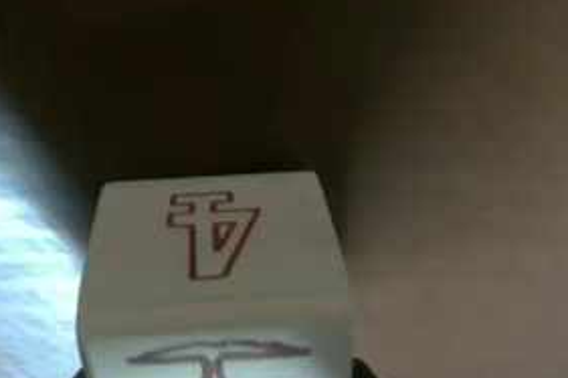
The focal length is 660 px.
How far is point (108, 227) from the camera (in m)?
0.087
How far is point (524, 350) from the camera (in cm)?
12.5
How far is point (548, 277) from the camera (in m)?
0.116
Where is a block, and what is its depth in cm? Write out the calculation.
Position in the image: (215, 304)
Edge pixels: (80, 337), (352, 322)
Size in pixels = √((352 - 80)² + (337 - 322)²) = 272 px
True size ≈ 3.1 cm
Depth = focal length · true size / size in pixels = 660 · 3.1 / 272 = 7.5 cm
